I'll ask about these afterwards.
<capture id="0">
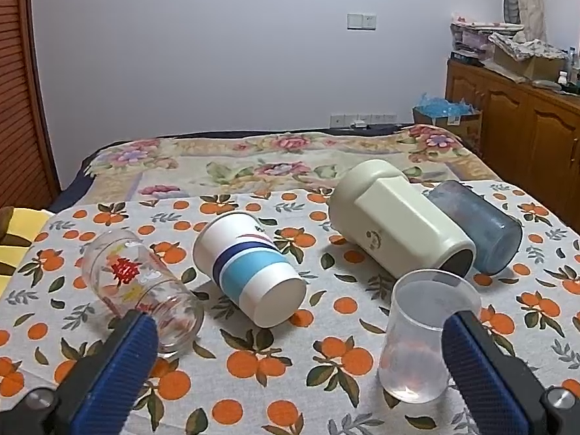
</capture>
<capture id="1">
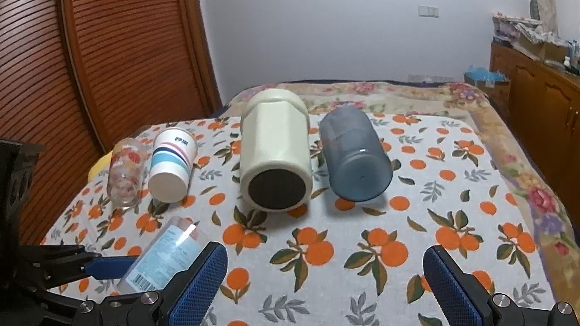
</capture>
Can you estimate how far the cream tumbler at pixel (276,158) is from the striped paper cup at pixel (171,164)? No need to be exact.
0.15 metres
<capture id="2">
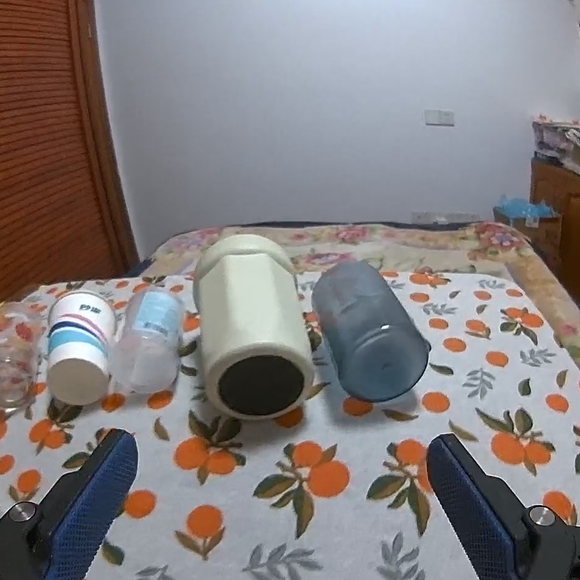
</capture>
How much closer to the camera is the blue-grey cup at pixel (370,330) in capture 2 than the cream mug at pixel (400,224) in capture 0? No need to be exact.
0.11 metres
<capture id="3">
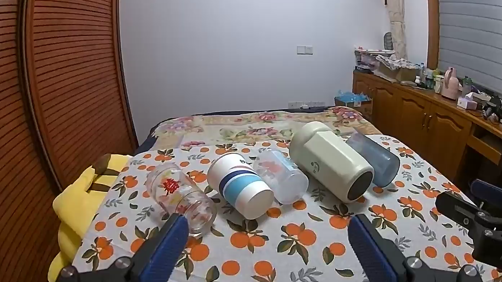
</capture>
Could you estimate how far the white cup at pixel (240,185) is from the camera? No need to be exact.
0.28 metres
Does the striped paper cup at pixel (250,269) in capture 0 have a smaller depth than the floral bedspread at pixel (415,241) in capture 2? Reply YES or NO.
YES
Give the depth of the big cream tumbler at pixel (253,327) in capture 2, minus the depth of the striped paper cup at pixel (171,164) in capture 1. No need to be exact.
-0.04 metres
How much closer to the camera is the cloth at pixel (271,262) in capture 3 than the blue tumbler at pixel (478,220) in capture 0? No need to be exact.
0.13 metres
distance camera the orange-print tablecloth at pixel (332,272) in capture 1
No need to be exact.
0.20 metres
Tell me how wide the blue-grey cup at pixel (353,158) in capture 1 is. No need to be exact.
0.06 metres
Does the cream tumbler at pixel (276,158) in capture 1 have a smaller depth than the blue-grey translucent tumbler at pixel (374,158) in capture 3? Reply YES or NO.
YES
